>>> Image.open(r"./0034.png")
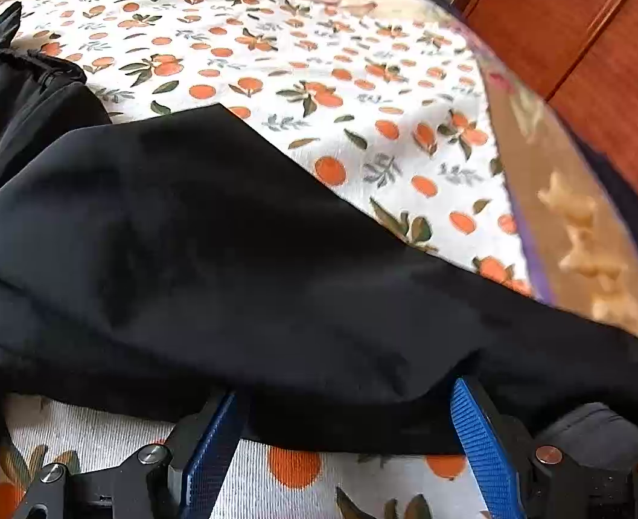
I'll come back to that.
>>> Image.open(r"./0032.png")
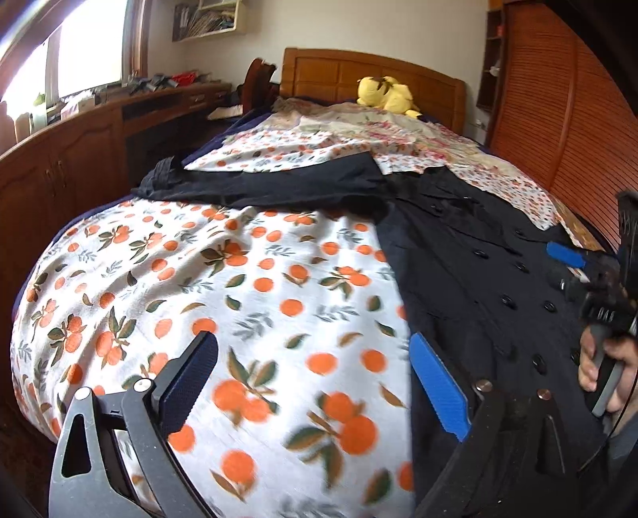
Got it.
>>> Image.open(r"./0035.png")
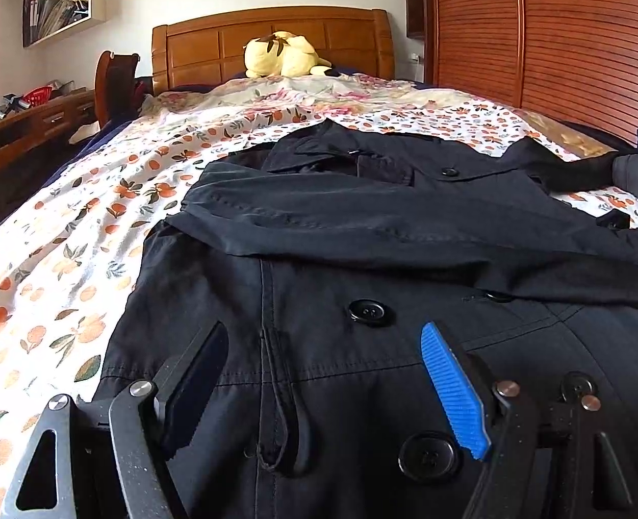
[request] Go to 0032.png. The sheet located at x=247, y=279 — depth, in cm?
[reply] 23.0cm
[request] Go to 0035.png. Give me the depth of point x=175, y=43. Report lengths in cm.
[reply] 132.8cm
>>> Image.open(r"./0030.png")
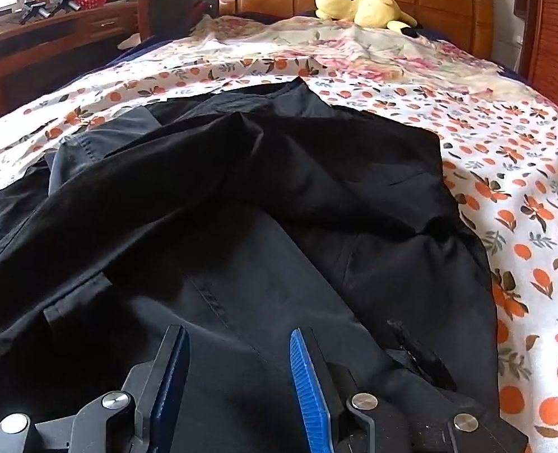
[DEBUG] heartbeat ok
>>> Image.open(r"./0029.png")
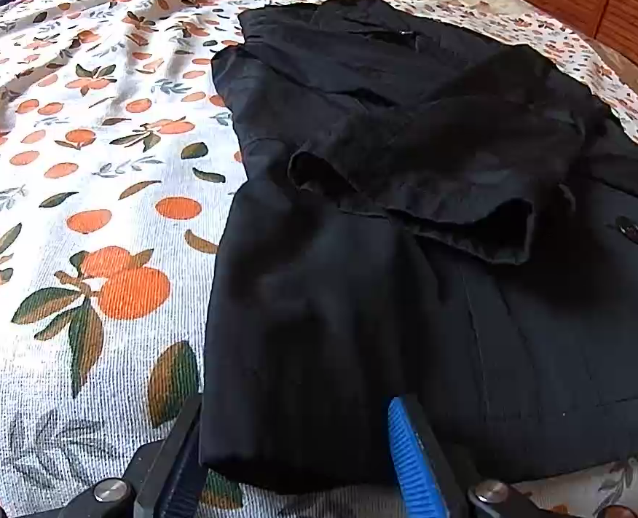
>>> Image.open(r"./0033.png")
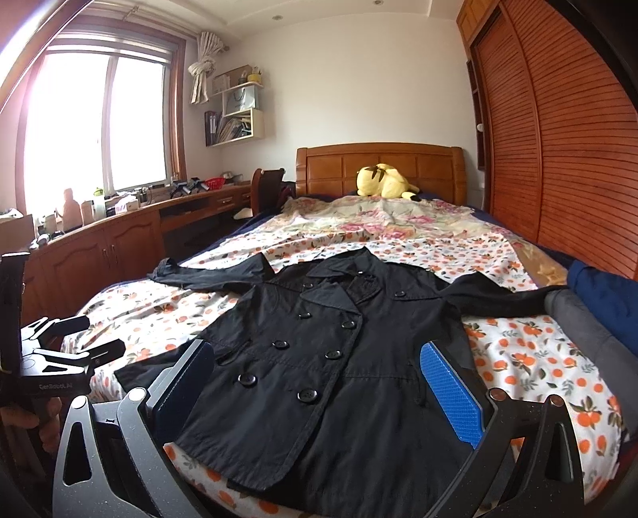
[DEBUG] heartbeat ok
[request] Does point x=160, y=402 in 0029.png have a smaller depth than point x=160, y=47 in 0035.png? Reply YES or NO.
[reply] YES
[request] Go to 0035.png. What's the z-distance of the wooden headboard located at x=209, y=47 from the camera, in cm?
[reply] 137.6cm
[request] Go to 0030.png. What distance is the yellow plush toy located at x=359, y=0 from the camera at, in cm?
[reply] 123.4cm
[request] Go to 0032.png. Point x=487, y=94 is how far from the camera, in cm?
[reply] 117.7cm
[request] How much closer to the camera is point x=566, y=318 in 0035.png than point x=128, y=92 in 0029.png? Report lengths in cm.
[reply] 16.0cm
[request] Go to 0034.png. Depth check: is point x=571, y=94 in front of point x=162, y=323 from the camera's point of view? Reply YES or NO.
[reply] NO
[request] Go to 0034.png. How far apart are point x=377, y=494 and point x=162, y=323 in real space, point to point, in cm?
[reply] 10.1cm
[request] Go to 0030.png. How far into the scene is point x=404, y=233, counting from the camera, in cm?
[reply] 23.4cm
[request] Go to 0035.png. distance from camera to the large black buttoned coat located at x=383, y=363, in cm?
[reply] 14.4cm
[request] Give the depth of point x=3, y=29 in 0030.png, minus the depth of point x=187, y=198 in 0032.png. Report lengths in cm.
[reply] 71.3cm
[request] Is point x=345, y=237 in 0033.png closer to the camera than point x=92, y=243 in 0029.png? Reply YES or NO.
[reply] NO
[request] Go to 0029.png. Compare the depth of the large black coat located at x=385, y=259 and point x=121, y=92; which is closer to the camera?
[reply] the large black coat located at x=385, y=259
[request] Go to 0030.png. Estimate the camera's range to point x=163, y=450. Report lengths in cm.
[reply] 6.6cm
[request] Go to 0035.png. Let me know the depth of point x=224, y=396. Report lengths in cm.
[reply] 12.9cm
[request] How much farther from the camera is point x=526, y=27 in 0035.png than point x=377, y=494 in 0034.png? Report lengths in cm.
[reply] 58.0cm
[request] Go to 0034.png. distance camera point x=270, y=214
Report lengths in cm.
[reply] 13.1cm
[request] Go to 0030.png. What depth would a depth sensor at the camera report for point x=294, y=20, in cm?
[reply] 130.8cm
